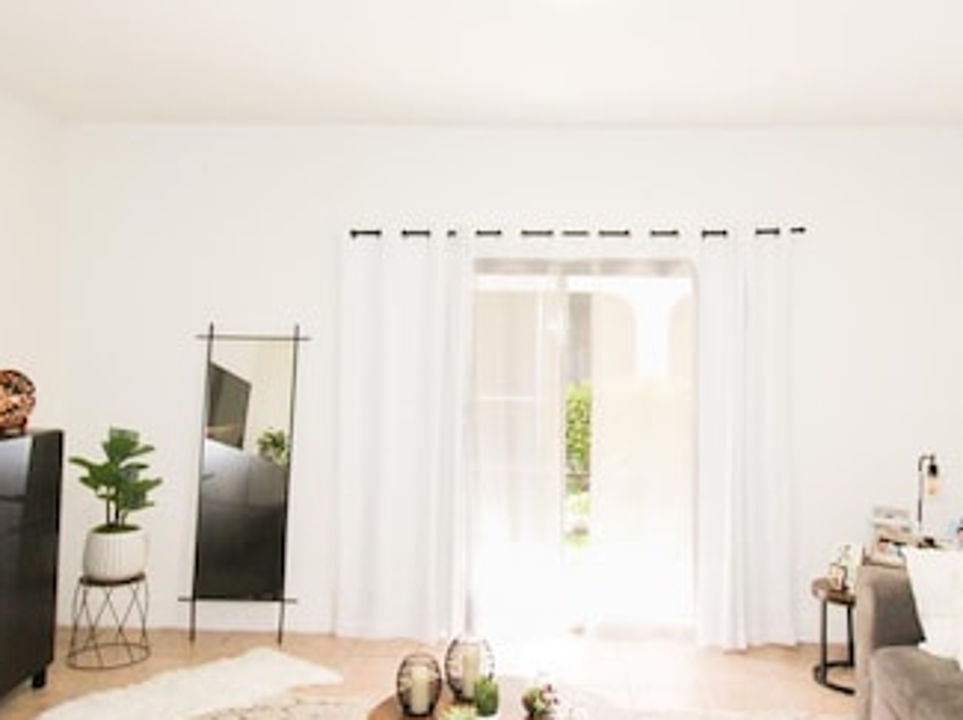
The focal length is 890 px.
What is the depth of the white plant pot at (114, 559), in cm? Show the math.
Edges: (82, 555), (147, 555)
True size ≈ 30.1 cm
Apparent size = 147 − 82 = 65 px
Depth = focal length × true size ÷ apparent size = 890 × 30.1 ÷ 65 = 412.1 cm
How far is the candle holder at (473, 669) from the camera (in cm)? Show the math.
Edges: (469, 635), (469, 702)
True size ≈ 21.5 cm
Apparent size = 702 − 635 = 67 px
Depth = focal length × true size ÷ apparent size = 890 × 21.5 ÷ 67 = 285.6 cm
